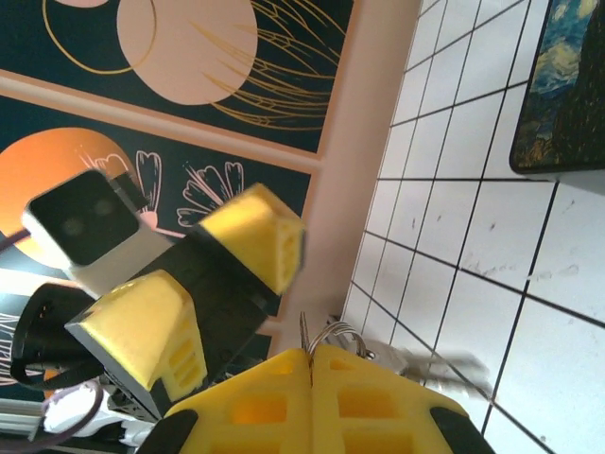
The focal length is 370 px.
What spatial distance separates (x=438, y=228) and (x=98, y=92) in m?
0.629

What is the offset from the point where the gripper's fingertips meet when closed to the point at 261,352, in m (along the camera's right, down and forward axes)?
(-0.089, 0.223, 0.699)

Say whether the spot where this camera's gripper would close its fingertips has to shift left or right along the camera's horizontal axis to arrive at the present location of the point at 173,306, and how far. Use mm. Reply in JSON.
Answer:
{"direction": "left", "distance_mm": 46}

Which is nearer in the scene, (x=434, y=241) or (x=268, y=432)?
(x=268, y=432)

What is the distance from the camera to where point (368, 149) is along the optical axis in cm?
76.0

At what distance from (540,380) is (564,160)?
17.9 centimetres

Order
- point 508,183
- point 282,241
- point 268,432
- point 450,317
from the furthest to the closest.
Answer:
point 450,317 → point 508,183 → point 282,241 → point 268,432

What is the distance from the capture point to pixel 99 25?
660 mm

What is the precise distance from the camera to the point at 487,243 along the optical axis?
1.238 ft

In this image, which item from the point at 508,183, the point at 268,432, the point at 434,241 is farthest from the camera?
the point at 434,241

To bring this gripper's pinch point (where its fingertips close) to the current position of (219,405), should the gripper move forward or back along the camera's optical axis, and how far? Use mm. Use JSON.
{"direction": "back", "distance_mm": 28}

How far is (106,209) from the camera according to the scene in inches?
7.92

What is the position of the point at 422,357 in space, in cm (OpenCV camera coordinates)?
(14.3, 15.2, 44.4)

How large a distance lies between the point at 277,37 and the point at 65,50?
380mm

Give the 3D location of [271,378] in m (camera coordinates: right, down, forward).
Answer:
(-0.006, 0.030, 0.075)

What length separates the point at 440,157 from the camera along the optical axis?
19.77 inches

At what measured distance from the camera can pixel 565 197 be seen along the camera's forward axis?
300 millimetres

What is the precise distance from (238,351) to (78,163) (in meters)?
0.642

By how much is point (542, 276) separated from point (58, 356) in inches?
14.39

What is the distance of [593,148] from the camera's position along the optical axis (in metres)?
0.191

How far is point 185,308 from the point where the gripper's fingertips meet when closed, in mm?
56

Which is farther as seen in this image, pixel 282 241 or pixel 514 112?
pixel 514 112

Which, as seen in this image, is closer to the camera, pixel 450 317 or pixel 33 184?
pixel 450 317

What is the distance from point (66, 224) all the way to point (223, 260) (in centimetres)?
8.1

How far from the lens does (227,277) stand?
21.7cm

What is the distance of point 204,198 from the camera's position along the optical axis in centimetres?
72.8

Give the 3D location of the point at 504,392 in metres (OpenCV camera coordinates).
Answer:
(0.173, 0.138, 0.317)
